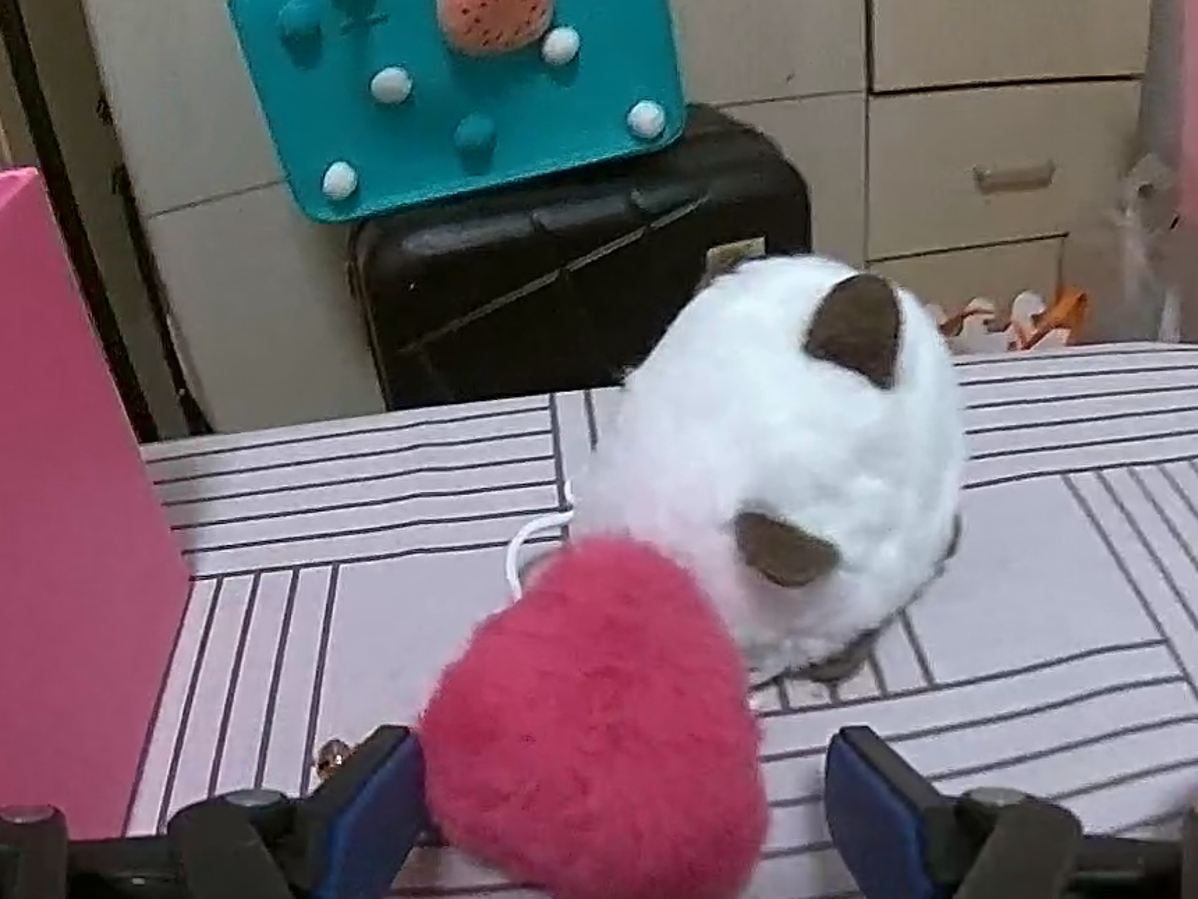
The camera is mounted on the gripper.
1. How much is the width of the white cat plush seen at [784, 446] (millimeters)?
Roughly 68 mm
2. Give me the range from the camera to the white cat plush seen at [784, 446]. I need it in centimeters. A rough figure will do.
Roughly 17 cm
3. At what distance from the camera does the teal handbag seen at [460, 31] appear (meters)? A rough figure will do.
Roughly 0.63 m
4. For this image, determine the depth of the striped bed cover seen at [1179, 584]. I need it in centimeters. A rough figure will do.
Roughly 22 cm
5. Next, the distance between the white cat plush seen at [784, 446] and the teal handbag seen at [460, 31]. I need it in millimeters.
Roughly 564 mm
